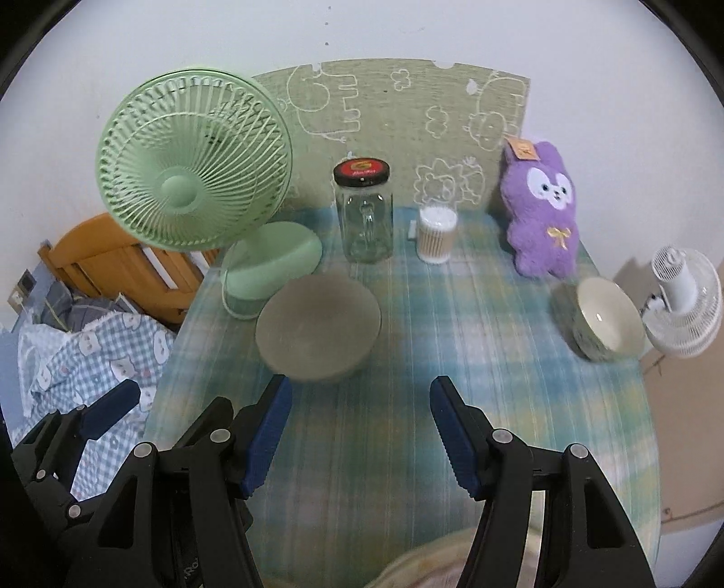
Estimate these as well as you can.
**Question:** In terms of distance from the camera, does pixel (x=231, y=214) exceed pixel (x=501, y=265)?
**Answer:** No.

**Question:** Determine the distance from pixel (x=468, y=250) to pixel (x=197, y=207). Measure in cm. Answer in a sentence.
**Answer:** A string stretched from pixel (x=468, y=250) to pixel (x=197, y=207) would measure 38.3 cm.

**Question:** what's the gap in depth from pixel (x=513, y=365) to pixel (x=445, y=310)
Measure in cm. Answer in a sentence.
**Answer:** The depth of pixel (x=445, y=310) exceeds that of pixel (x=513, y=365) by 5.8 cm.

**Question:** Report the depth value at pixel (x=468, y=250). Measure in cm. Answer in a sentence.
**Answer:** The depth of pixel (x=468, y=250) is 41.9 cm.

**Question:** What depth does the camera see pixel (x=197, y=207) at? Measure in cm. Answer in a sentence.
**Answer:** Pixel (x=197, y=207) has a depth from the camera of 21.9 cm.

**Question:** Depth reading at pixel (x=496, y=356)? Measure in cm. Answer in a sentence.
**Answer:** The distance between the lens and pixel (x=496, y=356) is 30.4 cm.

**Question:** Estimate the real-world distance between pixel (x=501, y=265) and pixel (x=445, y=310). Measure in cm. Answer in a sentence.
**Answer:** In the real scene, pixel (x=501, y=265) and pixel (x=445, y=310) are separated by 13.8 cm, point to point.

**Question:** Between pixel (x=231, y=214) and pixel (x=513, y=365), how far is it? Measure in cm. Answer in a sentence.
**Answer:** As the crow flies, pixel (x=513, y=365) to pixel (x=231, y=214) is 35.3 cm.

